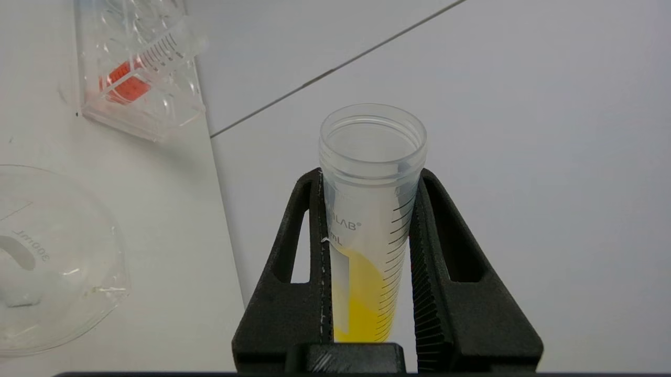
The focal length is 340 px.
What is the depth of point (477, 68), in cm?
36.3
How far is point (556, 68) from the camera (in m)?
0.334
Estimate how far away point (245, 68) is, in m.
0.483
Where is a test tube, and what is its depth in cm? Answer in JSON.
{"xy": [180, 43], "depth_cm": 28.6}
